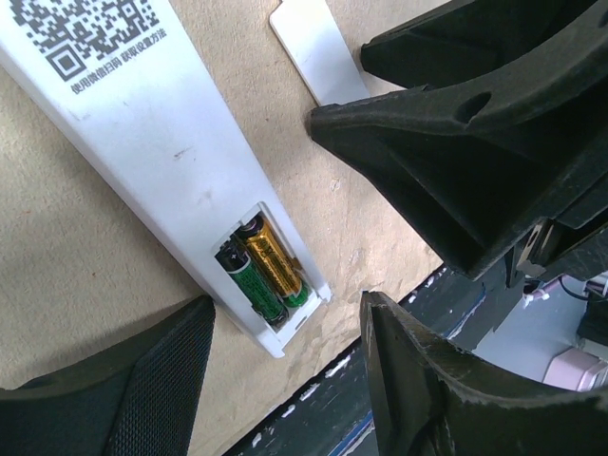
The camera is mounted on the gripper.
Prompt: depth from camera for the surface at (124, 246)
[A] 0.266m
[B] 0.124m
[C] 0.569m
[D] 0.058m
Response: B

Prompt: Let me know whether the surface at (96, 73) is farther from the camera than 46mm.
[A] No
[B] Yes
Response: B

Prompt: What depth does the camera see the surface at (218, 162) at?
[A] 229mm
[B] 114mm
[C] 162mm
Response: B

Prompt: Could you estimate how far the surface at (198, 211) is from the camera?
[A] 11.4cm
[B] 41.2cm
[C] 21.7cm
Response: A

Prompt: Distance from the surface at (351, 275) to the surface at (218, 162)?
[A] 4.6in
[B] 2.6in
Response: A

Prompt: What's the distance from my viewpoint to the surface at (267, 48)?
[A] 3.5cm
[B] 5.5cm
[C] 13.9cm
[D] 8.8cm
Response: C

